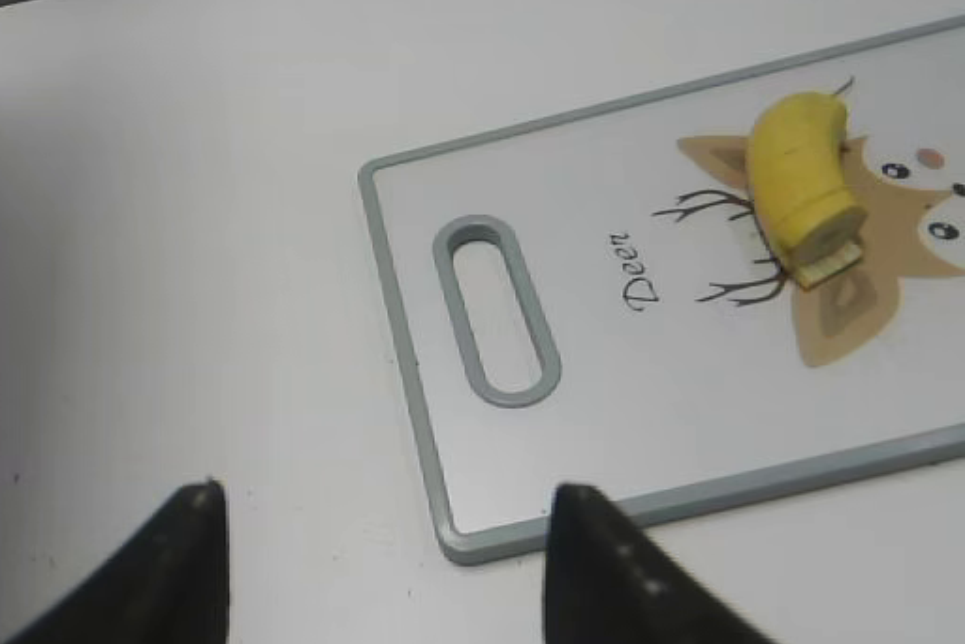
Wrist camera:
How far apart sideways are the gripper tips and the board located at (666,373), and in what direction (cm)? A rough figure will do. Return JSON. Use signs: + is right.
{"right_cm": 12}
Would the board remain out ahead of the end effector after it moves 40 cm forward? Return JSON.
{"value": false}
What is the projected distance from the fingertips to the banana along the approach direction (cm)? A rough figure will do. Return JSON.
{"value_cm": 27}
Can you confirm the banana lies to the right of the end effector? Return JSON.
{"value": true}
